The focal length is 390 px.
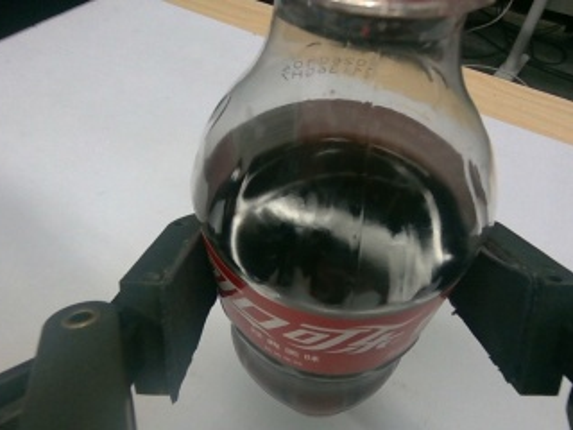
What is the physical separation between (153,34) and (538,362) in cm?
42.8

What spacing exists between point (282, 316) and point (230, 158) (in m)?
0.030

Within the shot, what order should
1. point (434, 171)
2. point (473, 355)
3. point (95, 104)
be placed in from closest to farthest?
point (434, 171), point (473, 355), point (95, 104)

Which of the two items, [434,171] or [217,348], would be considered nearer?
[434,171]

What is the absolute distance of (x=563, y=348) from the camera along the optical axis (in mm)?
69

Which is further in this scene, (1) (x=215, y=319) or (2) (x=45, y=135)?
(2) (x=45, y=135)

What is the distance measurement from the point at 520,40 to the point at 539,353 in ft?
4.636

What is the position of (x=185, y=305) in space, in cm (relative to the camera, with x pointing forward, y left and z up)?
(7.7, 2.0, -1.8)

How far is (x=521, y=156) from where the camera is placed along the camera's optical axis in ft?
0.893

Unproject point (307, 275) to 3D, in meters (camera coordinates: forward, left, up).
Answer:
(0.064, -0.003, -0.010)

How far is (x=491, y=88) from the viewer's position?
350 mm

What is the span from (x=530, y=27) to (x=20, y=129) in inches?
53.31

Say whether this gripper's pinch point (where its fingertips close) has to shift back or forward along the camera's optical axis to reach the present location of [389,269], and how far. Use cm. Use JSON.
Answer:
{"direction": "back", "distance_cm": 4.9}

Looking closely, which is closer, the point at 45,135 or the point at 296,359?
the point at 296,359

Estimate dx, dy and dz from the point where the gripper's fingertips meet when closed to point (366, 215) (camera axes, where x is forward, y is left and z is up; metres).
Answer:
(-0.050, -0.002, 0.006)

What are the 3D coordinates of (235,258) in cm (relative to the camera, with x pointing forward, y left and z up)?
(6.9, 0.9, -0.8)

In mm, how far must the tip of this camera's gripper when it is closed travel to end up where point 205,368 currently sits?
114

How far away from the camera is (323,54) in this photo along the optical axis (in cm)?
5.9

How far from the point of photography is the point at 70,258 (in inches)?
9.10

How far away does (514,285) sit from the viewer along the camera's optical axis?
2.88 inches

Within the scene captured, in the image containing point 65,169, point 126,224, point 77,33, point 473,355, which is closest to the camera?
point 473,355

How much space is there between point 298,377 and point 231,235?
40 mm

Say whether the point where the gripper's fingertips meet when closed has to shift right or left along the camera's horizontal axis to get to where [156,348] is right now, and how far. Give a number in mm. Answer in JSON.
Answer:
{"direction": "left", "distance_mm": 34}

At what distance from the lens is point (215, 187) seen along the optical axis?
0.071 metres

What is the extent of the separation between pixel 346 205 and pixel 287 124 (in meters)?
0.017

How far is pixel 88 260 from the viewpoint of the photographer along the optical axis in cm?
22.9

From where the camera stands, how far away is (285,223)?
0.064 meters
